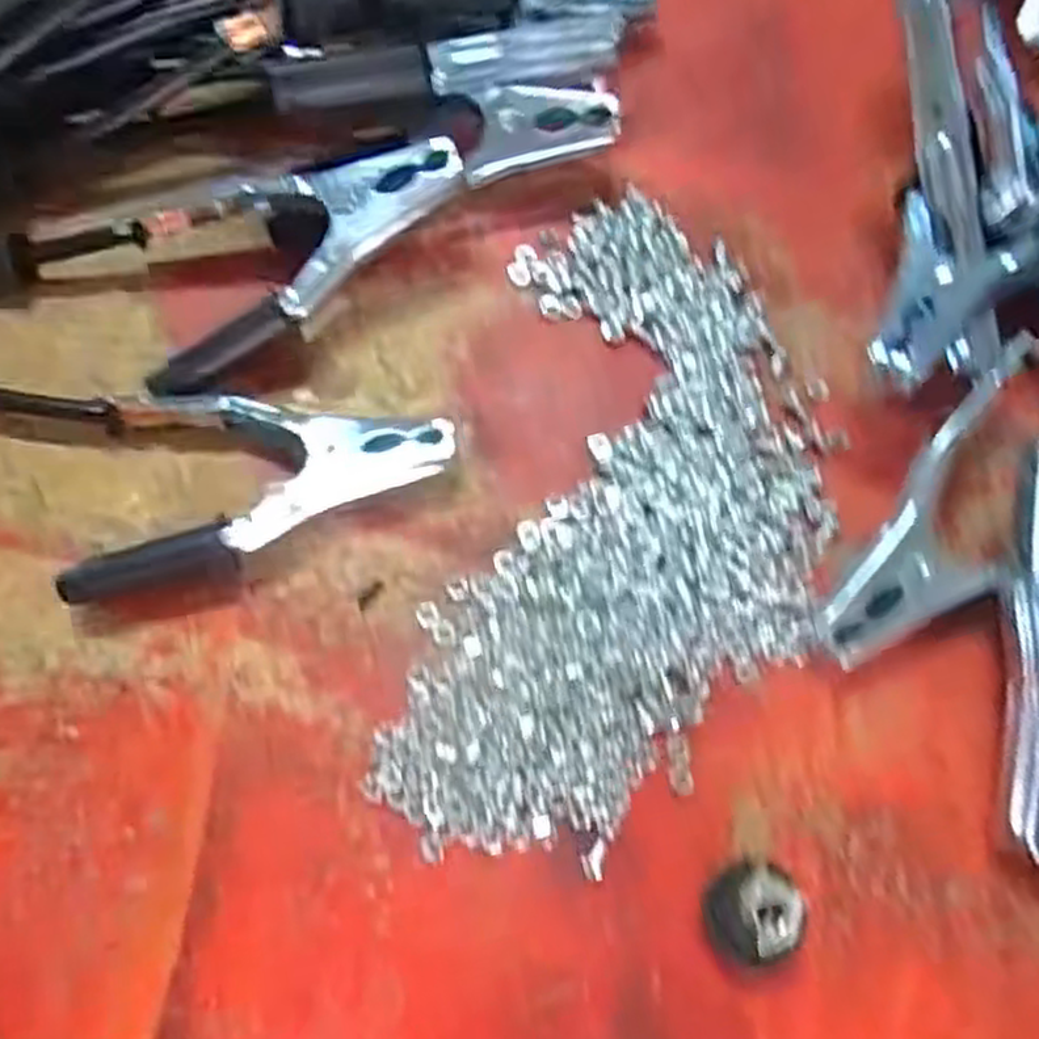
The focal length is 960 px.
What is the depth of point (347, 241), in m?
0.36
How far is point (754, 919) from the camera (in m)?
0.29
